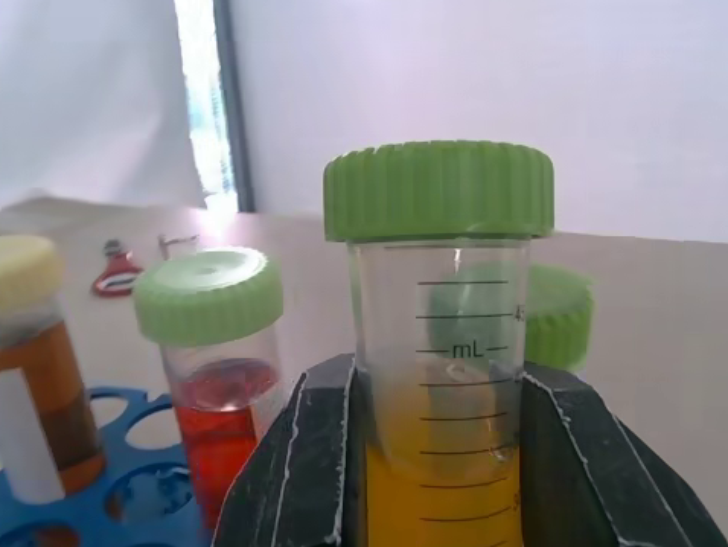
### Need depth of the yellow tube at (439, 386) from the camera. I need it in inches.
Approximately 3.2 in

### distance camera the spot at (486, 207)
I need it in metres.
Approximately 0.077 m

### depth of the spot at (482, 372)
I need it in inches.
Approximately 3.2 in

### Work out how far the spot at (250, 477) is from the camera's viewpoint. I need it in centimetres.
Approximately 6.6 cm

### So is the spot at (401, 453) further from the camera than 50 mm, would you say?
Yes

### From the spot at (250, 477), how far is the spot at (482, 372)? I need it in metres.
Approximately 0.034 m

